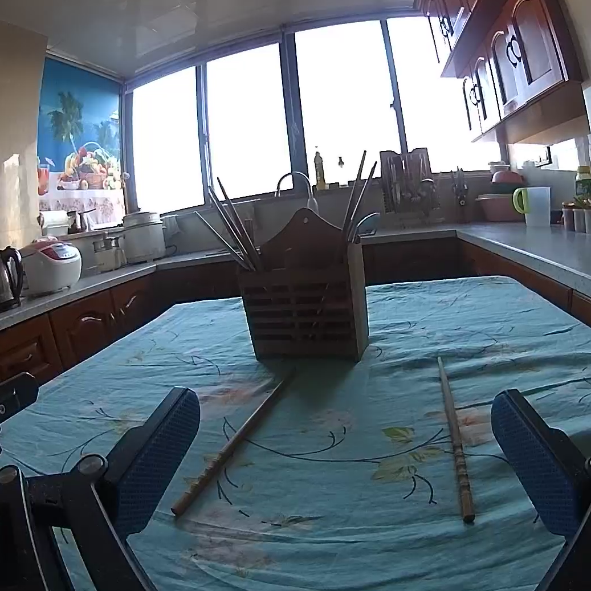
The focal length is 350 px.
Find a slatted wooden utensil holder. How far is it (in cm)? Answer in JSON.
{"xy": [305, 304], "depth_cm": 41.2}
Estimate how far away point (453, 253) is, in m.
1.405
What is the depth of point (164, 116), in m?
2.129
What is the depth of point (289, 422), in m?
0.294
